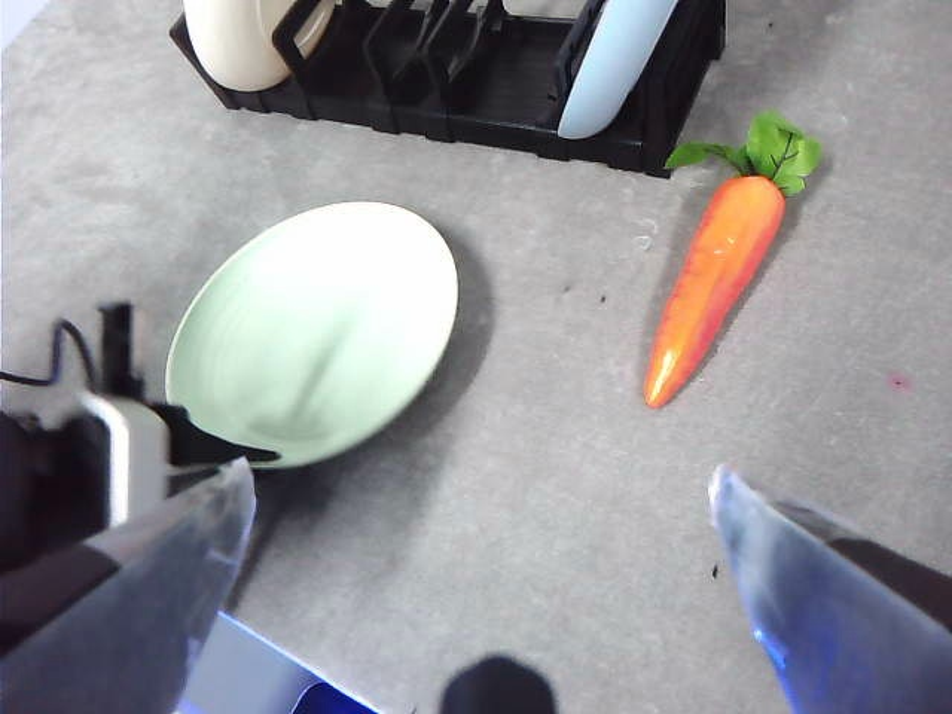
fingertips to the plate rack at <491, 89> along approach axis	0.418 metres.
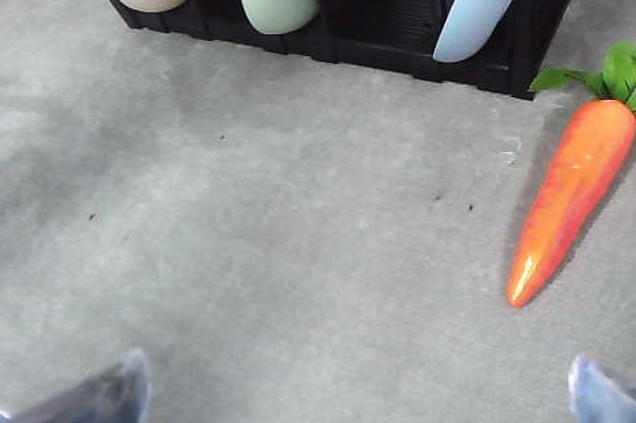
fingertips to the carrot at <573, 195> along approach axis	0.237 metres.
